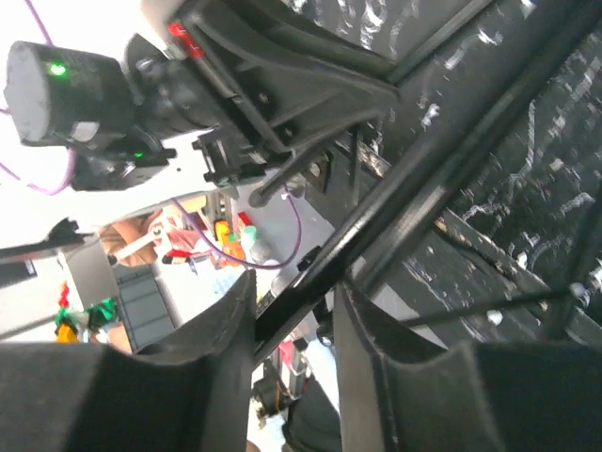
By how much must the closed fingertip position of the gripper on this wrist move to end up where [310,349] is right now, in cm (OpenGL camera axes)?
(2.1, -22.8, -61.2)

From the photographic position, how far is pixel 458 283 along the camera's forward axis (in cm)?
38.3

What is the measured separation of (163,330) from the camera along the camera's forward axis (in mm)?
2470

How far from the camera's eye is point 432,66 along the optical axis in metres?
0.32

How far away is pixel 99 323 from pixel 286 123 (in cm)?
288.3

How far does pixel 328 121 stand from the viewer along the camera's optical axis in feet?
0.78

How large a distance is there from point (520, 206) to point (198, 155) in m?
0.38

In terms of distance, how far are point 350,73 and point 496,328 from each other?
286mm

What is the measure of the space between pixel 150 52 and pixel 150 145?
0.08 meters

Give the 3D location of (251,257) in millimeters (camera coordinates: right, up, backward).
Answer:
(-115, -64, -854)

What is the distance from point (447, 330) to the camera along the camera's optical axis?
414 millimetres

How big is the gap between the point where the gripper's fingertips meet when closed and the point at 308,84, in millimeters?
123

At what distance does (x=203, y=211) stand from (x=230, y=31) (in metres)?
1.00

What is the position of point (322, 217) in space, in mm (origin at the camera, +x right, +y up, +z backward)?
(33, 19, -586)

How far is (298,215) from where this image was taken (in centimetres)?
65.5

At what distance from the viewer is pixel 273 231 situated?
78.4 cm

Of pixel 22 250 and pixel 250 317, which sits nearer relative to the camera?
pixel 250 317

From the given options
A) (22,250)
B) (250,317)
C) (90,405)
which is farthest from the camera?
(22,250)

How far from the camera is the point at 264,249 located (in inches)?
32.27

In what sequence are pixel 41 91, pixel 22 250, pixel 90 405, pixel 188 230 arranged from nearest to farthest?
pixel 90 405, pixel 41 91, pixel 22 250, pixel 188 230

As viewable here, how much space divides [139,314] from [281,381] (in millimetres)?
1834

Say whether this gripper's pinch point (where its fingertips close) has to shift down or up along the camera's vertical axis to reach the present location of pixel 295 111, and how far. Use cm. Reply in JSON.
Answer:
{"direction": "up", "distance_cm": 9.2}

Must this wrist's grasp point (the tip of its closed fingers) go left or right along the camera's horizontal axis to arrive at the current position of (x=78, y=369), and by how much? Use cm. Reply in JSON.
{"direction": "left", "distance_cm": 1.8}

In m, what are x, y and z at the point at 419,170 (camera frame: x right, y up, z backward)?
(0.034, 0.017, -0.108)

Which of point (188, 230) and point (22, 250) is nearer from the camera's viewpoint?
point (22, 250)

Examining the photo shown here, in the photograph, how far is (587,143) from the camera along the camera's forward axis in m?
0.24

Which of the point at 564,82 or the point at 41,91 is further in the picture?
the point at 564,82
